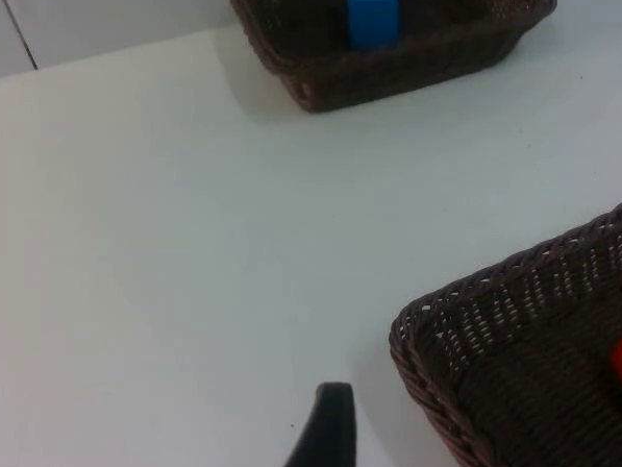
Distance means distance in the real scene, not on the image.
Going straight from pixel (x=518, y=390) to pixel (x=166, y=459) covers 0.232 m.
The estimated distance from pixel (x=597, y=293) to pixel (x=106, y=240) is 0.387 m.
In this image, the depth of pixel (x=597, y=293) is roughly 0.456 m.
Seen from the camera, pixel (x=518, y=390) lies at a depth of 0.417 m.
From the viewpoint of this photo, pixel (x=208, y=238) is 0.535 m away.
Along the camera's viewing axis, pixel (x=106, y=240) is 0.542 m out.
